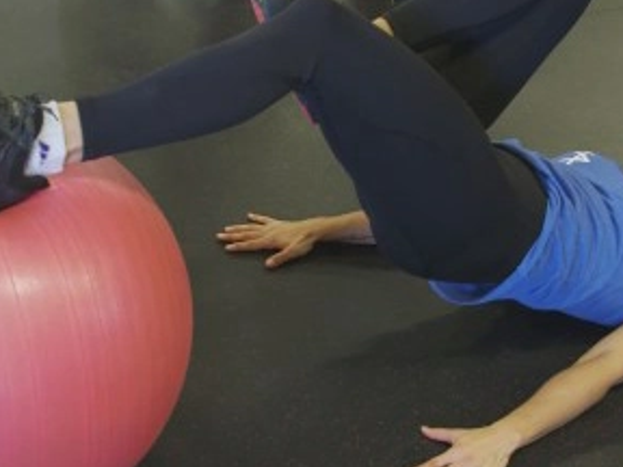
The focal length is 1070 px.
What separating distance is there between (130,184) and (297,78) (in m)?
0.25

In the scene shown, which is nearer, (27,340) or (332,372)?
(27,340)

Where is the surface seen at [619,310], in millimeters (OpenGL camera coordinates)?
(501, -125, -1702)

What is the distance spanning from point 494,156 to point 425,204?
0.46 feet

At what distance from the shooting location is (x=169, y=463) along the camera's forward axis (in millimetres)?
1577

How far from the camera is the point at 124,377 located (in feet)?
4.07

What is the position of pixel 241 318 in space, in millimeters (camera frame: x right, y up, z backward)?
(-119, -147, -1843)

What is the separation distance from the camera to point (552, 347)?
1.84 meters

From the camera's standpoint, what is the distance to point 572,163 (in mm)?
1823

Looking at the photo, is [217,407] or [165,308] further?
[217,407]

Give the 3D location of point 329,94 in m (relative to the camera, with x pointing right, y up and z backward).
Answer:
(0.02, 0.18, -1.36)

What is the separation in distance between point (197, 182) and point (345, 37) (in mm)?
885

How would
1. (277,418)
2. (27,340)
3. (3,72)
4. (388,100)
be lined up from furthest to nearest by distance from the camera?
(3,72)
(277,418)
(388,100)
(27,340)

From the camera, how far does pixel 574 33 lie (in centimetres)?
287

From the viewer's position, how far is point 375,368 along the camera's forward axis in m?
1.77

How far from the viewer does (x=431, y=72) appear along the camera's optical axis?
1434mm

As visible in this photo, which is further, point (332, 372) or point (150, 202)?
point (332, 372)

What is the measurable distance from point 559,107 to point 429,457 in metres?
1.21

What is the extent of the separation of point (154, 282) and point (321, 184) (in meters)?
0.96

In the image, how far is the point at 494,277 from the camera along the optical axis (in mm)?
1592

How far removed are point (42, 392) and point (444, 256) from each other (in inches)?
23.9

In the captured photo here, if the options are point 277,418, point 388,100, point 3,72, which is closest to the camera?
point 388,100

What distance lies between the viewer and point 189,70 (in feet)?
4.21
